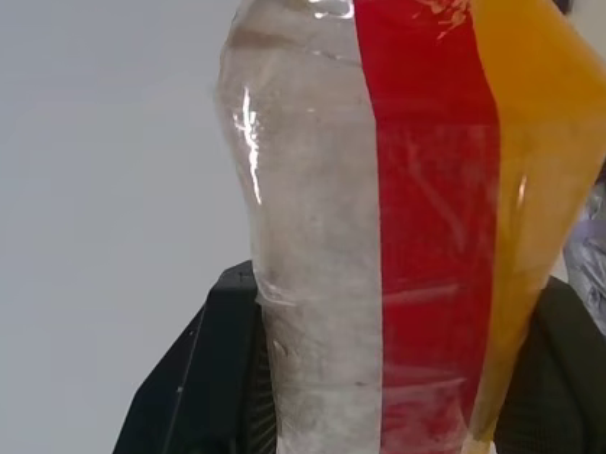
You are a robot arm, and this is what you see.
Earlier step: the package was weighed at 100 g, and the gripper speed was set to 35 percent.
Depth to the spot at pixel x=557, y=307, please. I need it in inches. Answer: 3
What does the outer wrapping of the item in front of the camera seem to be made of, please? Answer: Shiny, clear plastic
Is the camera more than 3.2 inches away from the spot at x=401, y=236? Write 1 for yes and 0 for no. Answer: 0
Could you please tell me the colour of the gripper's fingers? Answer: The gripper's fingers are black.
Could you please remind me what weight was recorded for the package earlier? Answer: The package's recorded weight was 100 g.
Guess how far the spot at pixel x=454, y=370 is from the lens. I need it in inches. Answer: 3
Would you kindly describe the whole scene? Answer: A glossy package with pale, red and yellow-orange sections fills the middle of the view, in front of the dark gripper. A plain, pale grey surface takes up the left side, and part of another shiny, crinkled item shows at the right edge.
